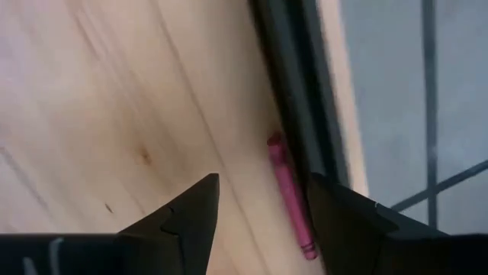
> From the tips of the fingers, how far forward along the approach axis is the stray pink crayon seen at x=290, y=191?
~0.8 centimeters
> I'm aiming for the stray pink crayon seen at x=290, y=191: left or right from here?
right
